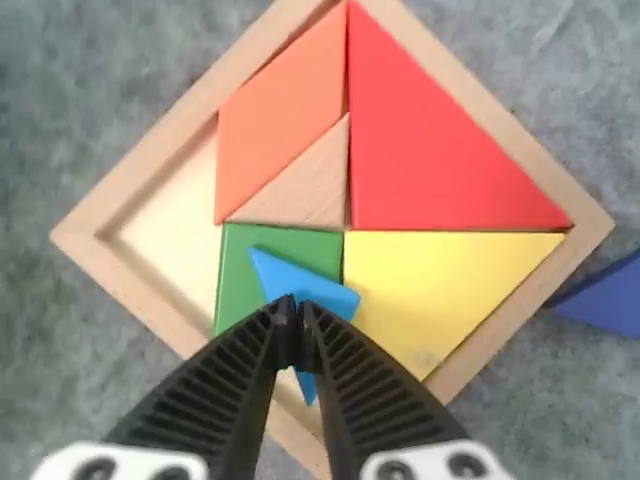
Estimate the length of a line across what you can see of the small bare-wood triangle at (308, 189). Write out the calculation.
Actual size ≈ 2.4 cm
Edge pixels: (288, 166), (341, 227)
Apparent size = √((341 - 288)² + (227 - 166)²) = 81 px
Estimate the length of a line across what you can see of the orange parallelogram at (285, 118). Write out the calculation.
Actual size ≈ 2.6 cm
Edge pixels: (251, 78), (309, 145)
Apparent size = √((309 - 251)² + (145 - 78)²) = 89 px
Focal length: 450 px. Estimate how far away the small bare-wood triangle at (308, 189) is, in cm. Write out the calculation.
Distance from the camera = focal length · actual size / apparent size = 450 · 2.4 / 81 = 13.3 cm
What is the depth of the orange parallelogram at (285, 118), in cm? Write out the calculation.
Distance from the camera = focal length · actual size / apparent size = 450 · 2.6 / 89 = 13.1 cm
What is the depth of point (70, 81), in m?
0.137
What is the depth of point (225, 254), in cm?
13.1
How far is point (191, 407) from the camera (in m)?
0.088
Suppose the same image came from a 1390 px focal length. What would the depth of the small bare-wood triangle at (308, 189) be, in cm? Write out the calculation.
Distance from the camera = focal length · actual size / apparent size = 1390 · 2.4 / 81 = 41.2 cm
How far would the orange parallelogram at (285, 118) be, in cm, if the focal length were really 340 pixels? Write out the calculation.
Distance from the camera = focal length · actual size / apparent size = 340 · 2.6 / 89 = 9.9 cm
